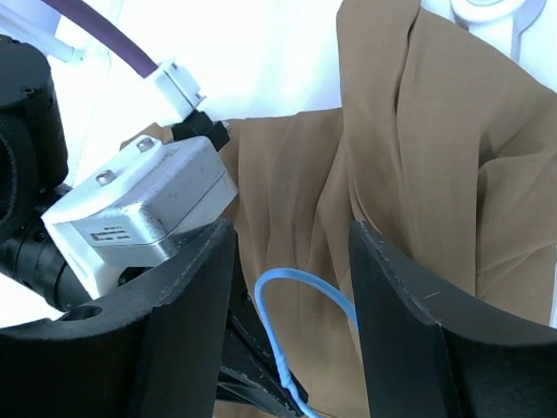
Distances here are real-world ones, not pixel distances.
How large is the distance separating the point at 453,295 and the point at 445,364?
2.4 centimetres

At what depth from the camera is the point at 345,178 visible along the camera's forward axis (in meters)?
0.331

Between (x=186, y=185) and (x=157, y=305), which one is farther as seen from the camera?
(x=186, y=185)

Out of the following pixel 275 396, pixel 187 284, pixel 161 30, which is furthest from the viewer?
pixel 161 30

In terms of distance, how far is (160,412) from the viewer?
0.084 metres

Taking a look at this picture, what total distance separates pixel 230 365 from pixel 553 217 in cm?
21.9

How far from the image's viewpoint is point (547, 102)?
27.8cm

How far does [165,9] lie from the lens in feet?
1.961

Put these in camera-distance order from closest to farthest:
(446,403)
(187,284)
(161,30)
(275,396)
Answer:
(446,403) < (187,284) < (275,396) < (161,30)

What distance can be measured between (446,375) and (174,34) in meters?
0.591

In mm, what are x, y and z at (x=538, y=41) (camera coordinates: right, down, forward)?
(201, -130, 330)

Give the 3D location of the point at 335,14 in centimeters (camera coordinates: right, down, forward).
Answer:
(5.6, -20.2, 44.2)

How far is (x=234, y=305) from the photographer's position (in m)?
0.210

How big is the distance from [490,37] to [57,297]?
327 millimetres

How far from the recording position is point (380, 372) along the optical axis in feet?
0.354

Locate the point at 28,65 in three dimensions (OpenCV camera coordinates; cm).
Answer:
(-11.3, -6.5, 19.2)

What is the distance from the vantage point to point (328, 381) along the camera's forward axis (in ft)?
1.015

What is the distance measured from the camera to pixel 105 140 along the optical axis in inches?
22.51

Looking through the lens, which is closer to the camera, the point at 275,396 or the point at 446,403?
the point at 446,403

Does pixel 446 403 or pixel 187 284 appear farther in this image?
pixel 187 284

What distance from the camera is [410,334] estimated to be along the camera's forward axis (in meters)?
0.082

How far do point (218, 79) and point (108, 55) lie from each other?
0.758 ft

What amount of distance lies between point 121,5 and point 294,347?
586 mm
